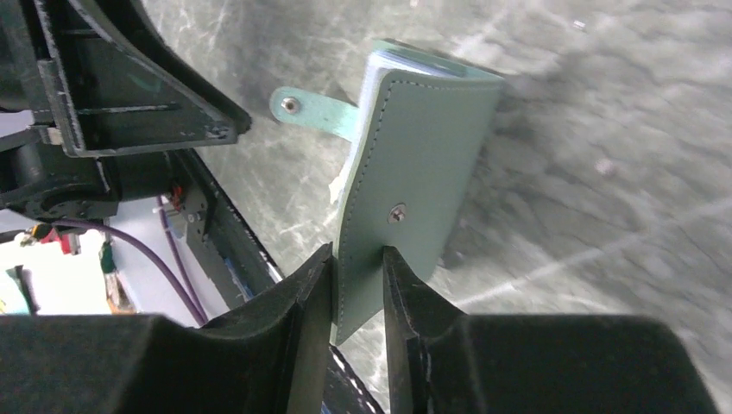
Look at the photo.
Prompt: Can you tell how far pixel column 689, row 172 is from the camera in centimetres? No need to be exact.
Response: 12 cm.

Prompt: Given pixel column 40, row 127 and pixel column 168, row 367, return the one farther from the camera.
Response: Pixel column 40, row 127.

Prompt: how far is pixel column 168, row 367 from pixel column 537, row 346 in real life
In centimetres, please. No need to be exact.
Response: 3 cm.

Prompt: farther from camera: pixel column 331, row 135 than pixel column 670, row 148?
Response: Yes.

Prompt: Guess how far pixel column 537, row 346 is from the lens. In centimetres, please. No need to be exact.
Response: 3 cm.

Prompt: Depth reading at pixel column 261, row 83 in centimetres? No need to be exact.
Response: 29 cm.

Prompt: Distance between pixel column 261, row 83 and pixel column 670, row 148 please
In centimetres, please. No need to be exact.
Response: 26 cm.

Prompt: How far is pixel column 331, row 135 from pixel column 689, row 172 in centimetres? No need to be exact.
Response: 18 cm.

